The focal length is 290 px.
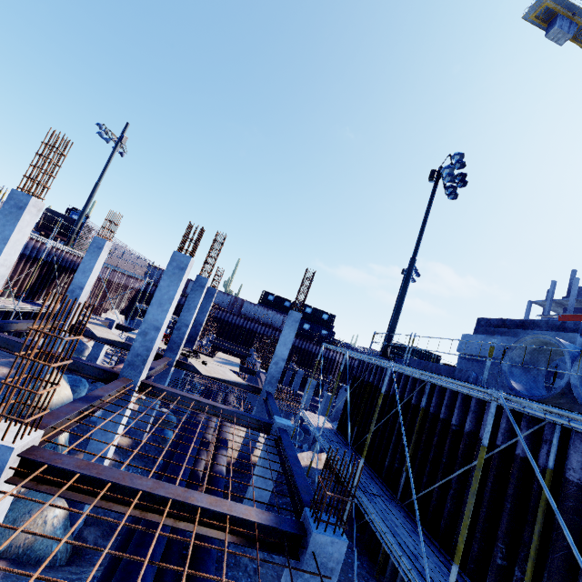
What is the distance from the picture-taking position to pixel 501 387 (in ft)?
36.3

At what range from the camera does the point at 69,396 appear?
34.5ft

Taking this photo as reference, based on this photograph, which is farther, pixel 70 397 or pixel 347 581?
pixel 70 397

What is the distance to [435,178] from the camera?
1675cm

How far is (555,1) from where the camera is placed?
34781 mm

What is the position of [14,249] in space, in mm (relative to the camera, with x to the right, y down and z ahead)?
(-8482, -1267, 8914)

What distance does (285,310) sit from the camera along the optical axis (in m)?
47.2

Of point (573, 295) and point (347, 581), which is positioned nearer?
point (347, 581)

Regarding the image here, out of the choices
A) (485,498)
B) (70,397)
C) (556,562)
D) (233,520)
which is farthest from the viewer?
(70,397)

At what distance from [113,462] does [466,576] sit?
40.6 feet

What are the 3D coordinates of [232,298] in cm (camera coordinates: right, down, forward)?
(-828, 109, 4109)

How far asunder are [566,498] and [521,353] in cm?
366

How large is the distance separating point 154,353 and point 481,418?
31.7ft

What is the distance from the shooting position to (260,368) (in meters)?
21.1

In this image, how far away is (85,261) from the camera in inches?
532

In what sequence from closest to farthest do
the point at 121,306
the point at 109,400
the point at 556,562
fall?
the point at 556,562 → the point at 109,400 → the point at 121,306

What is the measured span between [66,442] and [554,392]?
47.4 feet

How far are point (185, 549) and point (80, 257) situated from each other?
21.8m

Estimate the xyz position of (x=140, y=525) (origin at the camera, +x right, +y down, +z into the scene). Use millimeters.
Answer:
(-3356, 5221, 6488)

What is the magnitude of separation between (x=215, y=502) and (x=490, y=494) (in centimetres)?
618

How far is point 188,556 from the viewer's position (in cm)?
356

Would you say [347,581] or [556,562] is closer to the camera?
[556,562]

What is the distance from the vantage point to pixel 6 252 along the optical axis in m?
8.70
